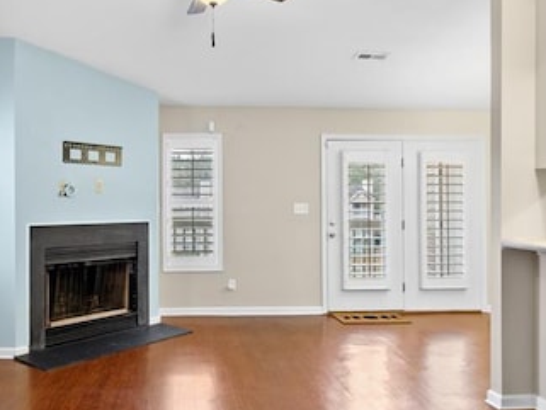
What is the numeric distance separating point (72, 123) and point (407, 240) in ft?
13.1

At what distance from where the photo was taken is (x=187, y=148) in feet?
20.6

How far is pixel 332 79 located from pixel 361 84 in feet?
1.21

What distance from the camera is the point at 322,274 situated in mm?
6543

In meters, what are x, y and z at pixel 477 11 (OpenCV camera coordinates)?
(1.44, -1.39, 4.17)

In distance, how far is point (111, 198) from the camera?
5247 mm

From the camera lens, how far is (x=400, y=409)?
3.56 meters

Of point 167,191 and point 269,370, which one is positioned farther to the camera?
point 167,191

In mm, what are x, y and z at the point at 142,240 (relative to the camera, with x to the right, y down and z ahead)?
(-1354, 366, 5577)

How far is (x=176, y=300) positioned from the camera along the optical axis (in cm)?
628

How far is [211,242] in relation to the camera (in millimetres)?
6326

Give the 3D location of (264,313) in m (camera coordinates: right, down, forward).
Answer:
(-0.12, 1.24, 6.42)

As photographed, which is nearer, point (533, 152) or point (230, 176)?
point (533, 152)

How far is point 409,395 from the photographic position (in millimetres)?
3822

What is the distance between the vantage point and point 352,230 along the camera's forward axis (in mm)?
6581

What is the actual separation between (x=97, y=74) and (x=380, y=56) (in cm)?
260

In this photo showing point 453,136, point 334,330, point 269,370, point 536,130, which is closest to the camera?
point 536,130

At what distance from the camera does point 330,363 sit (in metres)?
4.55

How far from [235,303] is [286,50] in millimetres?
2987

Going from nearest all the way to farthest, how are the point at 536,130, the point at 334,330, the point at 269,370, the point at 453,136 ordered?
the point at 536,130, the point at 269,370, the point at 334,330, the point at 453,136

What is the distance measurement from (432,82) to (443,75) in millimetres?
198

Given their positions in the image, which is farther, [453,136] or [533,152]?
[453,136]

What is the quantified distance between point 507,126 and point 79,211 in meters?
3.48
